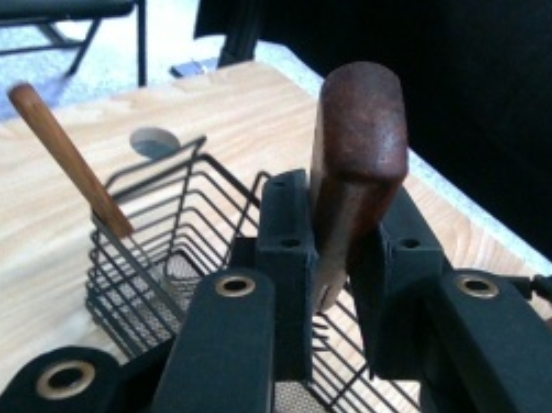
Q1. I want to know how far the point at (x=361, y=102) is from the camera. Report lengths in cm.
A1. ~7cm

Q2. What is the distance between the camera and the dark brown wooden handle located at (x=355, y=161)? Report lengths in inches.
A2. ~3in

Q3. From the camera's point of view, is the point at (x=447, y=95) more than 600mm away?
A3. Yes

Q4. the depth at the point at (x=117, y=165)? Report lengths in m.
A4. ~0.44m

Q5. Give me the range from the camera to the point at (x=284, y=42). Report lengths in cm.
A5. ~167cm

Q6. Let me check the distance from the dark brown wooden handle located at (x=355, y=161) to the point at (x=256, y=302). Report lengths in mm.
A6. ~25mm

